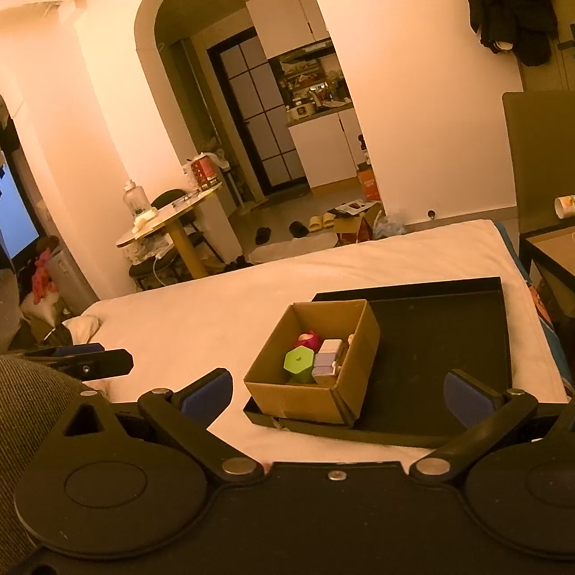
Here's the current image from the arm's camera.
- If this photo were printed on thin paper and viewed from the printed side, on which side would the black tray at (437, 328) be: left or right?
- right
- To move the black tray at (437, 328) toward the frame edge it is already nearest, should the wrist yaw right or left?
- left
